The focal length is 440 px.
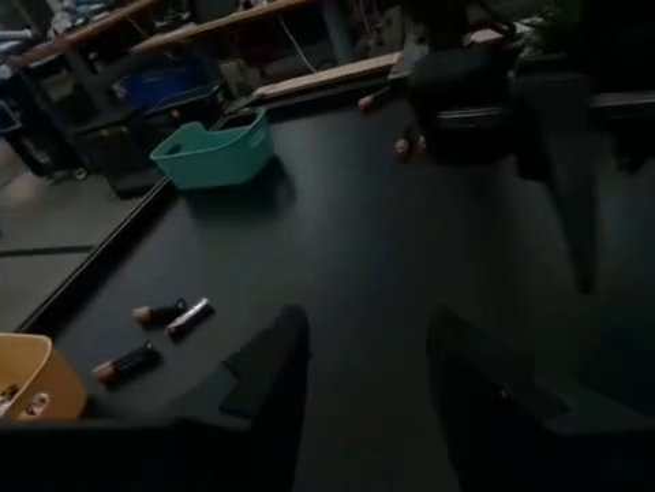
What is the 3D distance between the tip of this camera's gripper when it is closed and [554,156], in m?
0.11

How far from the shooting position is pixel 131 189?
2988 millimetres

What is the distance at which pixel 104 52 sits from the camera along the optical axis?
3354 millimetres

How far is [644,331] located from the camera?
0.24 metres

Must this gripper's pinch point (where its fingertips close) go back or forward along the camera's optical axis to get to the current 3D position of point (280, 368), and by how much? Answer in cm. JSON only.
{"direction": "back", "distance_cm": 3.6}

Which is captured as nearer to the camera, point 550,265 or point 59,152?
point 550,265

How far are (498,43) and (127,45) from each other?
11.674 ft

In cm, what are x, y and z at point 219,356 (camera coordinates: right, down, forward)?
(-8.3, 8.4, 33.4)

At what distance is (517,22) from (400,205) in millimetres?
379

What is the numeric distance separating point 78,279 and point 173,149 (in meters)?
0.23

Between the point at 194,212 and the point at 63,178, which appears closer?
the point at 194,212

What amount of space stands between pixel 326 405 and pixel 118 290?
295 millimetres

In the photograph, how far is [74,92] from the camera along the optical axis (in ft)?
10.59

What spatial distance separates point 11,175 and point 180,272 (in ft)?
14.82

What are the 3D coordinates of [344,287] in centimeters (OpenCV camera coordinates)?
(1.3, 3.3, 34.5)

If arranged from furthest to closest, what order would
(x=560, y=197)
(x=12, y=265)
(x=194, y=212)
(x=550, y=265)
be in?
(x=12, y=265), (x=194, y=212), (x=550, y=265), (x=560, y=197)

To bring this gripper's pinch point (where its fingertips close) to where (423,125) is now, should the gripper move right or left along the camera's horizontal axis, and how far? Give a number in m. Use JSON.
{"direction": "right", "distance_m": 0.039}

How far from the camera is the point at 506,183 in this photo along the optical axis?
1.231 feet

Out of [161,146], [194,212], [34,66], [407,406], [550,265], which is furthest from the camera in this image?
[34,66]

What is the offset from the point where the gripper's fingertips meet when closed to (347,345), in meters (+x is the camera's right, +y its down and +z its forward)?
(0.005, 0.047, 0.190)

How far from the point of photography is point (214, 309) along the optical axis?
37.9 centimetres

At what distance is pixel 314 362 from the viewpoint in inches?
11.73

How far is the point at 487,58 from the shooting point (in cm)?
18.6

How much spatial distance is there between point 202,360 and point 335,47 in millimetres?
2845

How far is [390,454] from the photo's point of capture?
0.760 ft

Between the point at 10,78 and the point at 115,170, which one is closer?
the point at 115,170

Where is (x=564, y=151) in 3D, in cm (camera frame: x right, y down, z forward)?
(8.6, -3.4, 16.1)
